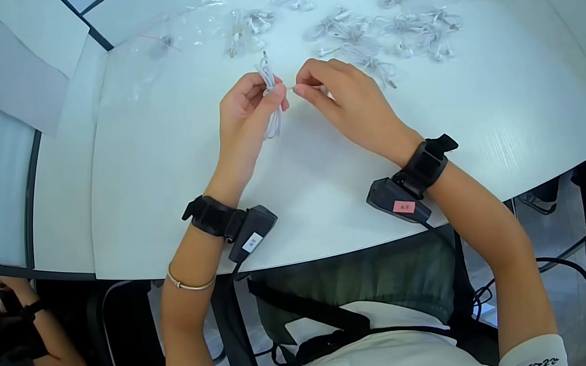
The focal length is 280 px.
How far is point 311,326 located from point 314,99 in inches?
12.90

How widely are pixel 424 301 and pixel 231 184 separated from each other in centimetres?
33.4

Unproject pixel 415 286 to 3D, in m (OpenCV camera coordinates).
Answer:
(0.186, 0.166, 0.388)

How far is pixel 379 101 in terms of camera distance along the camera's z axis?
0.27 meters

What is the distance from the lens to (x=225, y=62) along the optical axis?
1.319ft

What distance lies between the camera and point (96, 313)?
1.502 ft

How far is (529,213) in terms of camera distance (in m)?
0.71

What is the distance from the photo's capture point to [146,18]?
452 mm

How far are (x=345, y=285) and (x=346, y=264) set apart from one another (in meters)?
0.04

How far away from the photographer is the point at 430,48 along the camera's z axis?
1.109 ft

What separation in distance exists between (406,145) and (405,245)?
227 millimetres

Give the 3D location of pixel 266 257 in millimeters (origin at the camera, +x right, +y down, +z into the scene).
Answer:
(-32, 91, 333)

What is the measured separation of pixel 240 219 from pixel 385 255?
0.26 metres

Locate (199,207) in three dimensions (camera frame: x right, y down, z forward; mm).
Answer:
(-95, 27, 277)

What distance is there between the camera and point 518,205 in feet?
2.42

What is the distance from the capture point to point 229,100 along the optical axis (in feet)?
0.90

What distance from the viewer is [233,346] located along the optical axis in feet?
1.16
